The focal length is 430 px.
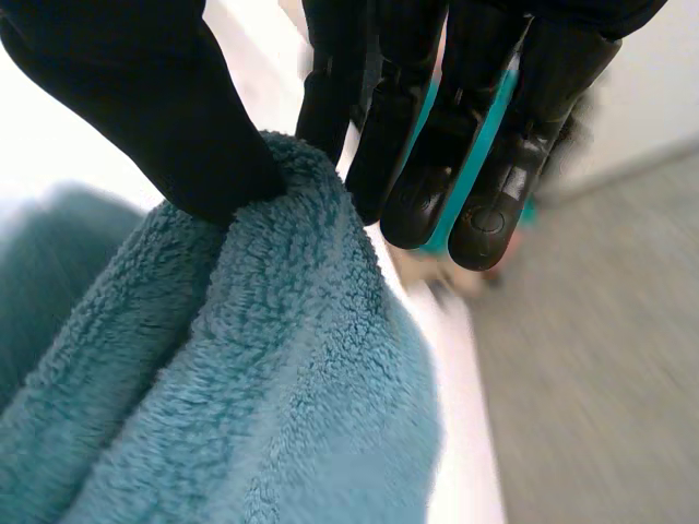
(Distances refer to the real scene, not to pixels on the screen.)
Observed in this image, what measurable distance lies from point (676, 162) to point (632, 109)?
0.12m

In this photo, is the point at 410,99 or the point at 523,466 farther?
the point at 523,466

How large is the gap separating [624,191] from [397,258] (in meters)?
0.51

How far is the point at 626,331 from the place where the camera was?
2.101 ft

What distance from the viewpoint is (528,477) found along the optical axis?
608 mm

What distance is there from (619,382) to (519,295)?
0.22 metres

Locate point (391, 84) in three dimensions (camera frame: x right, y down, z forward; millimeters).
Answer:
(14, -54, 134)

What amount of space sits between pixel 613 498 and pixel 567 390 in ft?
0.48

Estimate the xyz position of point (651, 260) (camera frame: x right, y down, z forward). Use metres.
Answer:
(0.486, 0.003, 0.677)

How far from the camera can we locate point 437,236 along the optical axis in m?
0.54

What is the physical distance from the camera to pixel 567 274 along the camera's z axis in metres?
0.75

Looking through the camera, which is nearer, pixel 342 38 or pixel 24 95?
pixel 342 38

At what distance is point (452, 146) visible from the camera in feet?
0.42

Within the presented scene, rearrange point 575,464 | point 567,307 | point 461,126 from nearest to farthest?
point 461,126 → point 575,464 → point 567,307

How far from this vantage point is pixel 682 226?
2.225 feet

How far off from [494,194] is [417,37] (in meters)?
0.05

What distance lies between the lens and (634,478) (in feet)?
1.77

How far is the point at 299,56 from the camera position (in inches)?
21.84

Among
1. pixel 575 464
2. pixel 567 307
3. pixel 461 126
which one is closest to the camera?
pixel 461 126

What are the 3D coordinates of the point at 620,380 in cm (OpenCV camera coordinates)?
(39.3, 17.4, 60.8)

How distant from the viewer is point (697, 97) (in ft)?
2.30

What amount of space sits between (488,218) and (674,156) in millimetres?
846

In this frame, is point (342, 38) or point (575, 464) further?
point (575, 464)
